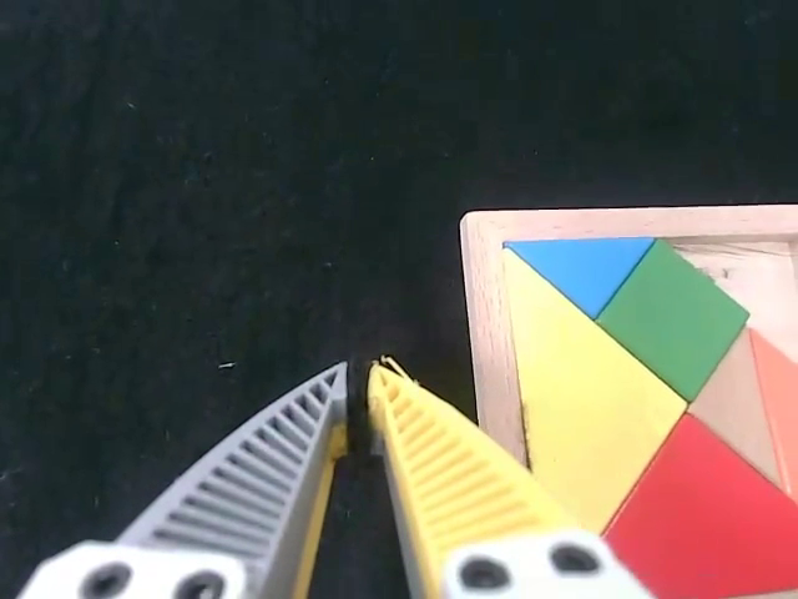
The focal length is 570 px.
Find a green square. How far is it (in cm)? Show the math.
Position in the image: (673, 317)
Edge pixels: (626, 279), (721, 358)
Span in the image = √((721 − 626)² + (358 − 279)²) = 124 px
Real span ≈ 3.7 cm
Distance from the camera = focal length × real span ÷ span in the image = 570 × 3.7 ÷ 124 = 17.0 cm
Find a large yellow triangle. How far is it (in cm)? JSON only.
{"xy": [586, 401], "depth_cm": 17.0}
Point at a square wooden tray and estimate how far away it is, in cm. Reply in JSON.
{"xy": [480, 312], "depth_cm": 17.6}
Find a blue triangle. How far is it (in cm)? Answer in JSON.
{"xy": [581, 265], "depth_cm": 18.2}
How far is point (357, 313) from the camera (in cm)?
17.4
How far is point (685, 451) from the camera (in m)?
0.167
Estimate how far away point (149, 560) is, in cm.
7.0
